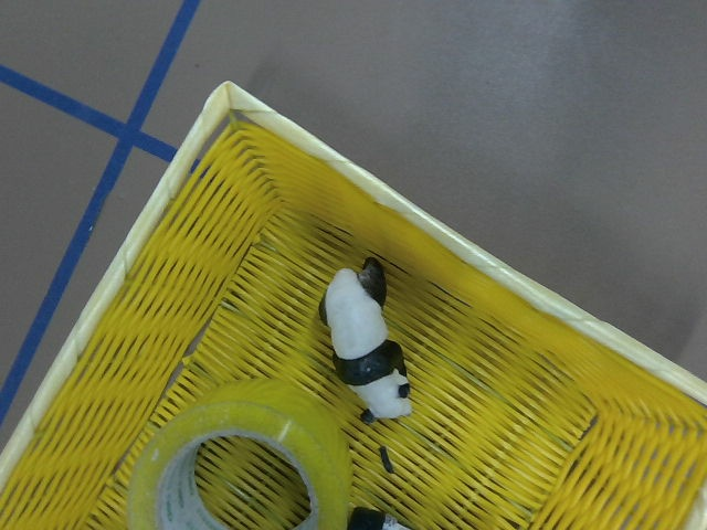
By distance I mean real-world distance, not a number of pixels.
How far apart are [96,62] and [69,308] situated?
0.511 feet

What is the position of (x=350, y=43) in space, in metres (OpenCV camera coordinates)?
(-0.002, -0.133, 0.308)

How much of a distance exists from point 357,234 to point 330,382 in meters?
0.087

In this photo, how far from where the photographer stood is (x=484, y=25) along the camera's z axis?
0.992ft

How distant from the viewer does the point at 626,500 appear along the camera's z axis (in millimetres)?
247

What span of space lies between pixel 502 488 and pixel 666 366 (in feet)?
0.391

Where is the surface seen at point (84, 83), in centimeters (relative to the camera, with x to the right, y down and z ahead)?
(-16.9, -11.3, 32.0)

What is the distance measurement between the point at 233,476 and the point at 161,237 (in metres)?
0.147

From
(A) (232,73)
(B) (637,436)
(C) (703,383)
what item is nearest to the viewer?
(C) (703,383)

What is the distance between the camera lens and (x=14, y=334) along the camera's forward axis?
1.053 ft

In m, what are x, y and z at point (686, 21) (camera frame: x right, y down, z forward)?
(0.193, -0.141, 0.294)

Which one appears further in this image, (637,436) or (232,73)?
(232,73)

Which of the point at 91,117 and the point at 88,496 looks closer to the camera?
the point at 88,496

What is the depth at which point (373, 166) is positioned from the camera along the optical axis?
0.306 metres

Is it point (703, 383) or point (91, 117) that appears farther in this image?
point (91, 117)

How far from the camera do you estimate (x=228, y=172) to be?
26.5cm

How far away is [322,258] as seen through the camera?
11.83 inches

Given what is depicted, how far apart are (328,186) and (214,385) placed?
0.446ft

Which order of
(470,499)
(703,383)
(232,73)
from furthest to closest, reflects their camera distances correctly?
1. (232,73)
2. (470,499)
3. (703,383)

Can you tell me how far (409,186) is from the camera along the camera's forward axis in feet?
0.998

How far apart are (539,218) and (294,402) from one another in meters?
0.175

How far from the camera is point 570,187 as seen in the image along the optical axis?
298 mm

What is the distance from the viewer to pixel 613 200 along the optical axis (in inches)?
11.66
